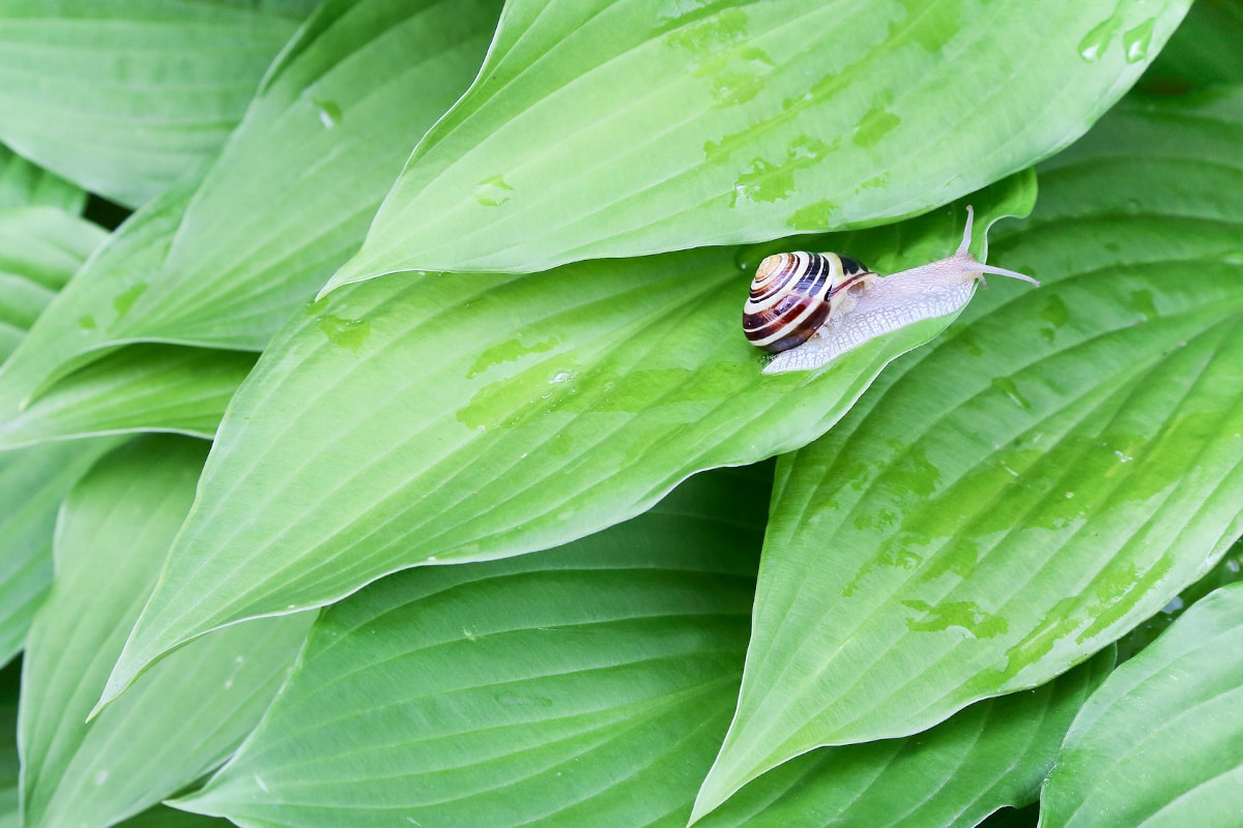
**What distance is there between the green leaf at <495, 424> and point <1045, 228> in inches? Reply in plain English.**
They're about 4.7 in apart.

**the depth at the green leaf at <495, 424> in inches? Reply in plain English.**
It's about 8.7 in away.

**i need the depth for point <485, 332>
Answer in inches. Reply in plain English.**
Around 9.1 in.

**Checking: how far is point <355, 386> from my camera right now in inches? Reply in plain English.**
8.9 in from the camera.

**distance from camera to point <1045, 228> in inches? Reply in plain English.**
Maybe 10.1 in.

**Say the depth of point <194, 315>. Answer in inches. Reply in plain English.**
10.7 in from the camera.

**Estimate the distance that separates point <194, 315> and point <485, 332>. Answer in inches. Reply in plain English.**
About 3.1 in.

